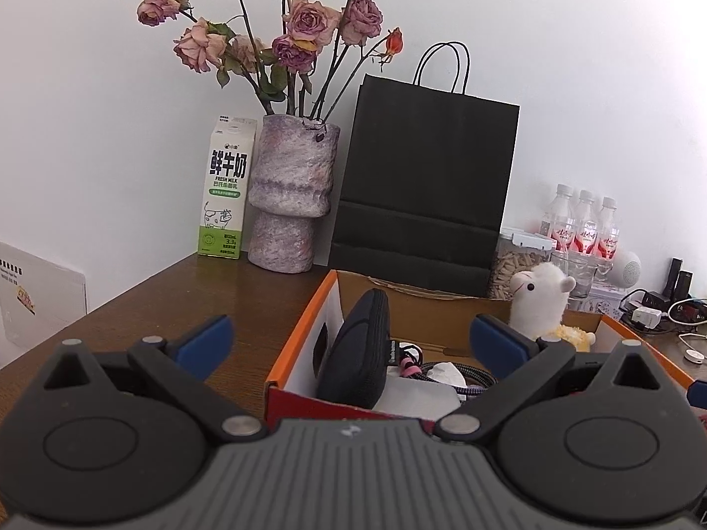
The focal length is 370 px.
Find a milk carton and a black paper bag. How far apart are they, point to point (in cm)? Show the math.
Milk carton: at (229, 164), depth ≈ 57.1 cm
Black paper bag: at (431, 155), depth ≈ 54.9 cm
Gap across the image ≈ 31.7 cm
Depth gap = 57.1 - 54.9 = 2.2 cm
Straight-line distance = √(gap across the image² + depth gap²) = √(31.7² + 2.2²) = 31.8 cm
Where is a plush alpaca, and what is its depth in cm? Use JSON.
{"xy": [539, 290], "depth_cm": 32.3}
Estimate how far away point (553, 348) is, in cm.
8.7
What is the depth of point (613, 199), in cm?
65.0
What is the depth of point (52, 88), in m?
0.651
